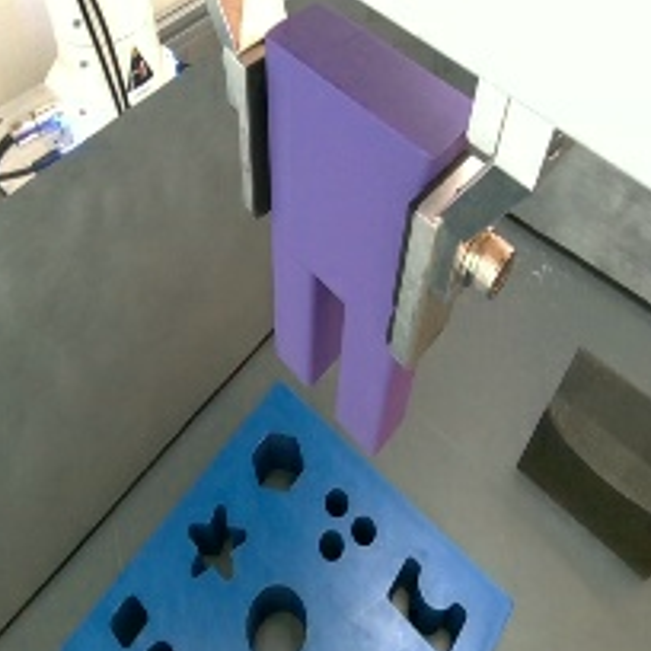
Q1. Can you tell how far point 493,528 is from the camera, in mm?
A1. Around 432 mm.

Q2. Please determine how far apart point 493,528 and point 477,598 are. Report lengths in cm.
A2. approx 9 cm

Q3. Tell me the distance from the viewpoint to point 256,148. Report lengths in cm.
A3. That's 15 cm.

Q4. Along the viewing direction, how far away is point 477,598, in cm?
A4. Depth: 35 cm.

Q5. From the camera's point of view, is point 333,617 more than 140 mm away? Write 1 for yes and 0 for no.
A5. 1

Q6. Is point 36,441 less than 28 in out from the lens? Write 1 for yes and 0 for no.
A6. 1

